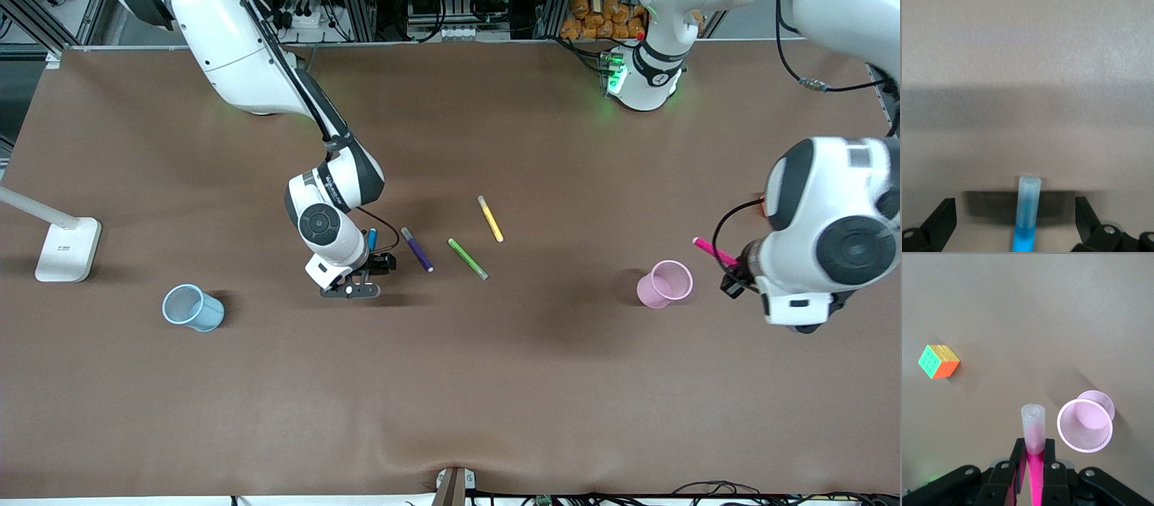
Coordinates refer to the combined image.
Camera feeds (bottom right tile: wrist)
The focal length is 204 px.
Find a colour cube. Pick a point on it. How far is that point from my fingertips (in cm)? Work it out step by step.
Where the fingertips would meet: at (1034, 459), depth ≈ 16.4 cm
Colour cube: at (939, 361), depth ≈ 47.8 cm
Ahead = object depth − fingertip depth = 47.8 − 16.4 = 31.4 cm
Right of the fingertips ≈ -24.7 cm
Down from the fingertips ≈ -11.0 cm
Distance = √(ahead² + right² + down²) = √(31.4² + (-24.7)² + (-11.0)²) = 41.4 cm
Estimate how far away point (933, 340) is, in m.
0.555
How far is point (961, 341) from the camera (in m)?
0.519
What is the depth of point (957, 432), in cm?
57.3
